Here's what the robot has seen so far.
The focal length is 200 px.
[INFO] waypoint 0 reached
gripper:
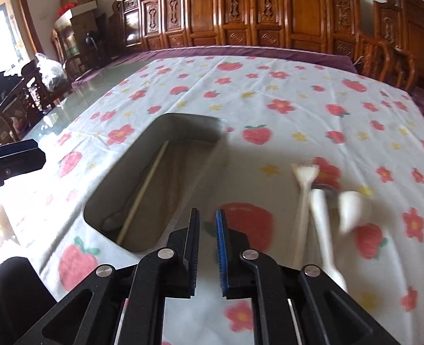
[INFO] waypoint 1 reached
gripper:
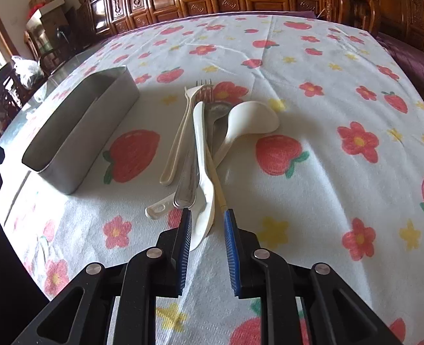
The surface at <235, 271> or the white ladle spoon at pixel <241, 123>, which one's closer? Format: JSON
{"answer": "surface at <235, 271>"}
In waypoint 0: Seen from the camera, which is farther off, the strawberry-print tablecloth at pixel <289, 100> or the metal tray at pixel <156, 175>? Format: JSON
{"answer": "strawberry-print tablecloth"}
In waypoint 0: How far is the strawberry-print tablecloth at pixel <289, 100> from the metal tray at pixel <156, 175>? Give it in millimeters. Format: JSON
{"answer_mm": 306}
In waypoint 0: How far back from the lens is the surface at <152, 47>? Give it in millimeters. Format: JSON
{"answer_mm": 1373}
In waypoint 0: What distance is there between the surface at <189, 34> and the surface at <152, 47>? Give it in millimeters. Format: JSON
{"answer_mm": 383}
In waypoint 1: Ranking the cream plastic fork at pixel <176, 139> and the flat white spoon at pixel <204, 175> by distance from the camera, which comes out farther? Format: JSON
{"answer": "cream plastic fork"}
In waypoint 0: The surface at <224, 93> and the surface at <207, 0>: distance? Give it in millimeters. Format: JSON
{"answer_mm": 1138}
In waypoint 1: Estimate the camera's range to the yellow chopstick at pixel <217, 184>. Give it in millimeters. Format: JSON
{"answer_mm": 168}
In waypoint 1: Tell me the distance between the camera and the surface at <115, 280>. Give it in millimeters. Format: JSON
{"answer_mm": 66}
